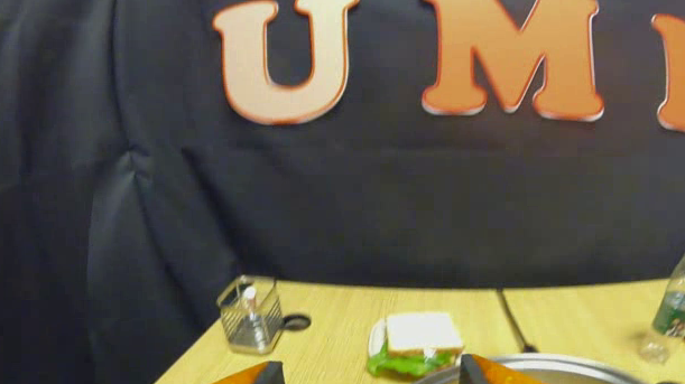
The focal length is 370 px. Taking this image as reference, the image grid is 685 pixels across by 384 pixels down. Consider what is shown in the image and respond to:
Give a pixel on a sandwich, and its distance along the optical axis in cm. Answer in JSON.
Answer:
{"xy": [420, 335], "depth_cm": 48.1}

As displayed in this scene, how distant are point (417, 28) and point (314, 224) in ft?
1.615

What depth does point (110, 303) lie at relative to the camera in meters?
0.612

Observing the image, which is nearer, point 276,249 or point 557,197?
point 557,197

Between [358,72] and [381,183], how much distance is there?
24.6 cm

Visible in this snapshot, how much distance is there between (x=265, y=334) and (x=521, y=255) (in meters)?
0.516

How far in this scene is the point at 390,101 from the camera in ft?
2.099

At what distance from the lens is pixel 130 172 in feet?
2.367

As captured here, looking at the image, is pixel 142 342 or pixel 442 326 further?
pixel 142 342

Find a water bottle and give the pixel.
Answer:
[682,296]

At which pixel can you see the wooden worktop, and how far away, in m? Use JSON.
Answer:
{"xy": [327, 381], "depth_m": 0.434}

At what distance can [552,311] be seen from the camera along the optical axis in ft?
1.780

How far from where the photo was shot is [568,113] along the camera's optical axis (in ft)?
1.805

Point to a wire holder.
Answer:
(250, 316)

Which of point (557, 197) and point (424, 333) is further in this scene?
point (557, 197)

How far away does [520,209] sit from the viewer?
62.8 centimetres

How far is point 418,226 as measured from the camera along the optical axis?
0.691 meters

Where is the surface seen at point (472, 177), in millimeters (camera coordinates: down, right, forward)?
(-32, 243, 639)

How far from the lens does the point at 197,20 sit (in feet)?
2.314

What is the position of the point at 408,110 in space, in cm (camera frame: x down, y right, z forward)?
(-17.2, 12.0, 63.7)

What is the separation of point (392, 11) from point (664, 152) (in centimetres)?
62.1
